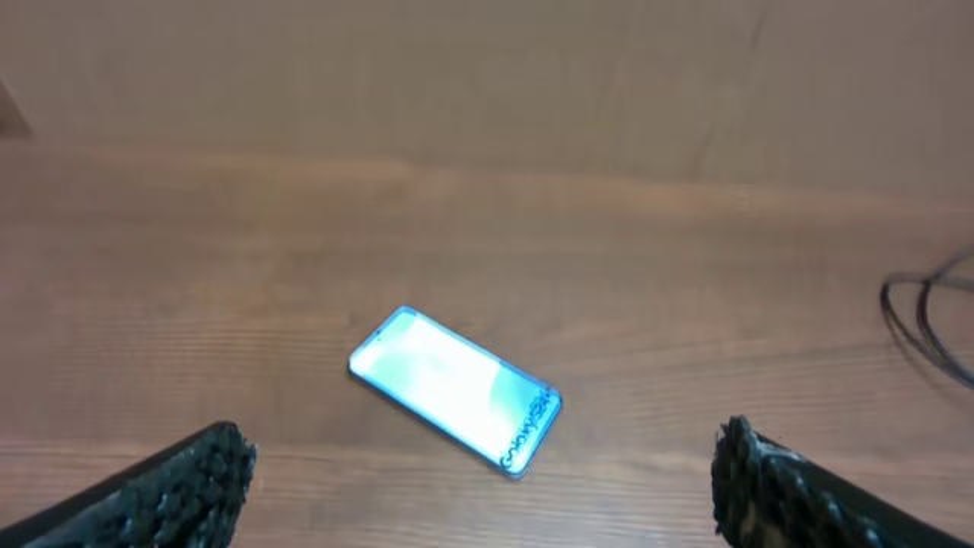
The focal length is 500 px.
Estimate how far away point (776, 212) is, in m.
0.594
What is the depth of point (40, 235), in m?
0.469
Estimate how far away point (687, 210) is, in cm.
58.2
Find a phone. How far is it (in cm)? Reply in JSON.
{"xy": [475, 396], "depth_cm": 37.0}
